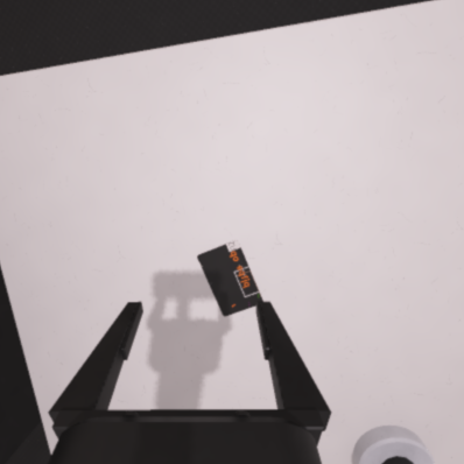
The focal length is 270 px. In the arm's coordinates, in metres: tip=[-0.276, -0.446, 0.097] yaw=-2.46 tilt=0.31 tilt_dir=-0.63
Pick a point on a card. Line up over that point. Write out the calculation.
Card: at (230, 278)
Going straight down, the gripper lands at: (221, 238)
Gap right in the picture ≈ 0.011 m
Gap up in the picture ≈ -0.048 m
Picture right, in the arm's axes = (cos(yaw), sin(yaw)) = (cos(-2.46), sin(-2.46)) = (-0.777, -0.630)
Picture up, in the arm's axes = (-sin(yaw), cos(yaw)) = (0.630, -0.777)
Move = gap right · picture right + gap up · picture up = 0.011 · (-0.777, -0.630) + (-0.048) · (0.630, -0.777) = (-0.039, 0.030) m
Target = tip + move = (-0.276, -0.446) + (-0.039, 0.030) = (-0.315, -0.416) m
Distance to move = √((-0.039)² + 0.030²) = 0.049 m
Lined up before moving (within 0.02 m)? 0.049 ≥ 0.02, so no
